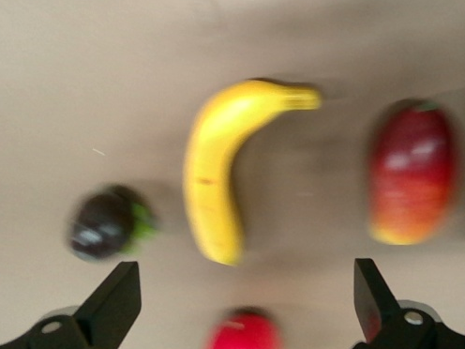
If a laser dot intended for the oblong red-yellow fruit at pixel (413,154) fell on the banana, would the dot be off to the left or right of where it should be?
left

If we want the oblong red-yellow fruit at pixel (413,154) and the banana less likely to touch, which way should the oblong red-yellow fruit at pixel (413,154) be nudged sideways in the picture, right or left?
right

